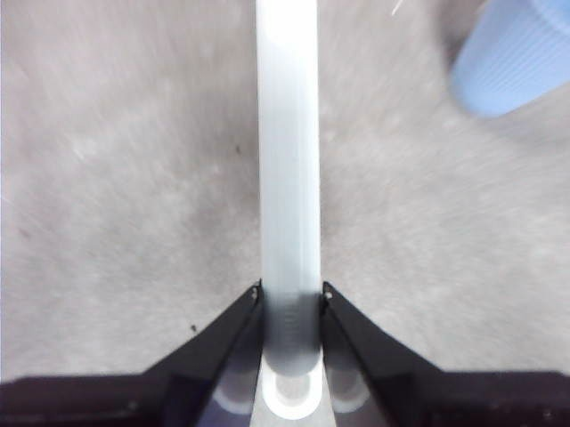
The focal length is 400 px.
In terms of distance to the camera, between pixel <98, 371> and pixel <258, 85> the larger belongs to pixel <98, 371>.
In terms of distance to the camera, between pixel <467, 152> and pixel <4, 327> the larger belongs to pixel <467, 152>.
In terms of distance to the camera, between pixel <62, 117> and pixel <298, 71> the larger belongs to pixel <62, 117>.
